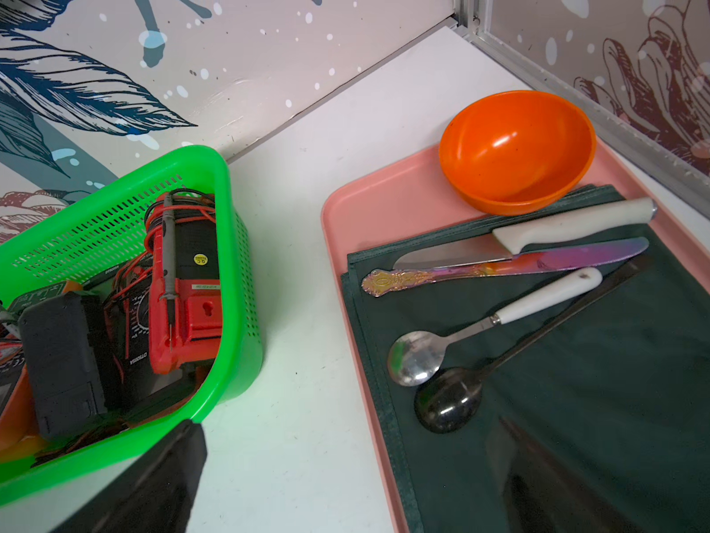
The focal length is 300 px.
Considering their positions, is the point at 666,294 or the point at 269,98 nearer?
the point at 666,294

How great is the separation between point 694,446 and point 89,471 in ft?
1.255

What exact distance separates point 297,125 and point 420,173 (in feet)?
0.687

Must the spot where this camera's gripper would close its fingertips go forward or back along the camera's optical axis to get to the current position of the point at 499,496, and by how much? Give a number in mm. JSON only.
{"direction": "forward", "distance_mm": 104}

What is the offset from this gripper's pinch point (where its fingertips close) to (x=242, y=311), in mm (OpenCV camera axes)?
(-80, -19, 123)

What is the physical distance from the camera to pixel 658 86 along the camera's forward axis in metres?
0.299

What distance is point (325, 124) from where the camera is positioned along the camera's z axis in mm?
415

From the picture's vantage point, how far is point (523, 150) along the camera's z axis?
27.2 centimetres

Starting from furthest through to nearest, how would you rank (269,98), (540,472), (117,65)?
1. (269,98)
2. (117,65)
3. (540,472)

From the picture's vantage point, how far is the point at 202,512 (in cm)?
25.7

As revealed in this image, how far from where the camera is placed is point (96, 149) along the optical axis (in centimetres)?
40.6

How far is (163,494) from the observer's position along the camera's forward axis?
0.261 feet

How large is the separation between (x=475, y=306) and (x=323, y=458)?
6.85 inches

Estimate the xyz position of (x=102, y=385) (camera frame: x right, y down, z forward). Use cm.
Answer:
(-23.0, 10.1, 26.3)

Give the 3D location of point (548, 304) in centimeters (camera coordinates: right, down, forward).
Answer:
(14.9, 2.7, 23.7)

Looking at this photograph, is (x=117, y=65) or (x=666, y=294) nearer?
(x=666, y=294)

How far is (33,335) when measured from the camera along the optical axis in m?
0.264

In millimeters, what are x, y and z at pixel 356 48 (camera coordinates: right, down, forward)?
(2, -308, 451)

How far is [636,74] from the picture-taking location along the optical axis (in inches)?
12.27

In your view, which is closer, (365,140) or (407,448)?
(407,448)

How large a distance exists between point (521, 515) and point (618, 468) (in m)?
0.168

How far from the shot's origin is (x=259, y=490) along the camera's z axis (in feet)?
0.827

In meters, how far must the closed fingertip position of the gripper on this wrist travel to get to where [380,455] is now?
0.163

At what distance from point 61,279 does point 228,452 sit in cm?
32.6

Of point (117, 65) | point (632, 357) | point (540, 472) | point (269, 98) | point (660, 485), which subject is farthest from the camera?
point (269, 98)

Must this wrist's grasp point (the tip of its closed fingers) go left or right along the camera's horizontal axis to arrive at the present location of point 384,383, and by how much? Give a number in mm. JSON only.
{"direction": "right", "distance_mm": 27}

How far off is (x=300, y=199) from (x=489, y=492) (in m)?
0.317
